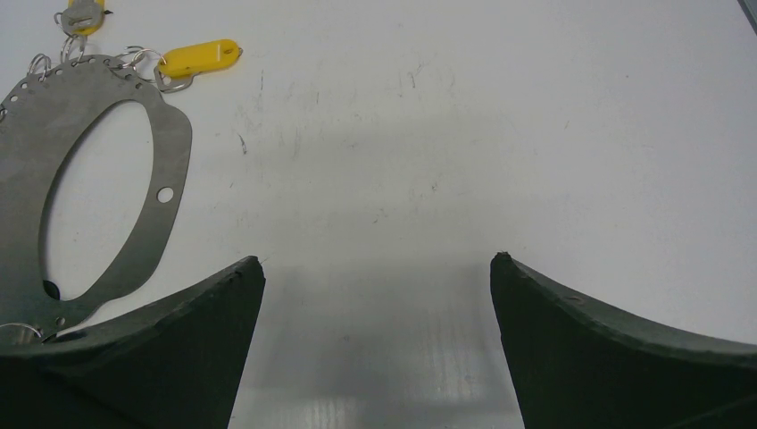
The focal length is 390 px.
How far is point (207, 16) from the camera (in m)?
0.25
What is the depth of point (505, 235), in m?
0.18
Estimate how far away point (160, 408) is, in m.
0.08
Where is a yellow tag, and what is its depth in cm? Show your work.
Position in the image: (206, 57)
Edge pixels: (158, 67), (240, 50)
Span in pixels = sqrt((240 - 158)^2 + (67 - 50)^2) = 84 px
True span ≈ 4.9 cm
Distance from the camera = focal length * true span / span in pixels = 390 * 4.9 / 84 = 22.8 cm
